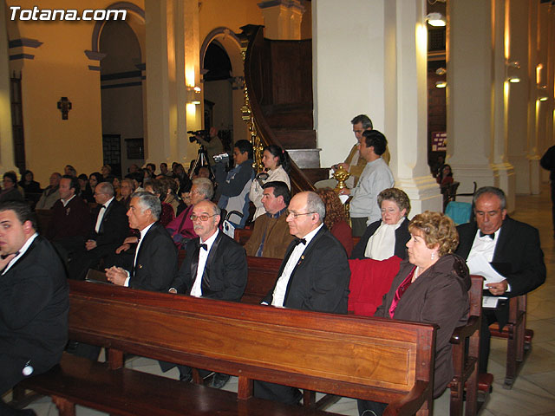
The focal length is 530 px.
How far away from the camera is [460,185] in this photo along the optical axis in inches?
472

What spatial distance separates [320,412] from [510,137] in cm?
1675

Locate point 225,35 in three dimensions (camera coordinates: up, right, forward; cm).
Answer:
(662, -197, 2014)

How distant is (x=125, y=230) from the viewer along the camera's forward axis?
245 inches

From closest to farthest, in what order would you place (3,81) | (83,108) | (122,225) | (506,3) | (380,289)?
(380,289) < (122,225) < (3,81) < (506,3) < (83,108)

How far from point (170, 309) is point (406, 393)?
1339 mm

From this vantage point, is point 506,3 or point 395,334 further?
point 506,3

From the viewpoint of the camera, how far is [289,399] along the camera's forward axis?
331 centimetres

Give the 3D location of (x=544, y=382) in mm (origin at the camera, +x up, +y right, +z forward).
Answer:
(-1278, 1951, 3854)

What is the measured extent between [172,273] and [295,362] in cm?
168

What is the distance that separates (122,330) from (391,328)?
1664 millimetres

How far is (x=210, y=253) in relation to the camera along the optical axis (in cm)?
381

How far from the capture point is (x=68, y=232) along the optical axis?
6.68 meters

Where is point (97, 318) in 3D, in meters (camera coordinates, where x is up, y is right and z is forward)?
(-0.69, -1.12, 3.28)

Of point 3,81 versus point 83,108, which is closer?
point 3,81

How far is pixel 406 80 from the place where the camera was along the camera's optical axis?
6785 millimetres

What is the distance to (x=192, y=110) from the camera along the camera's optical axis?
43.9 feet

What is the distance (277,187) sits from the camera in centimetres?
444

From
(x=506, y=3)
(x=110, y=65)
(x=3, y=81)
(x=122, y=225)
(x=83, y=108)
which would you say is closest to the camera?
(x=122, y=225)

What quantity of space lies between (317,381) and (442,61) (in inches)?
798

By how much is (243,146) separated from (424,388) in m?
4.15

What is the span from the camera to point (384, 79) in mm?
6543

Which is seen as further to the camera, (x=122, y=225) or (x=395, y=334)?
(x=122, y=225)
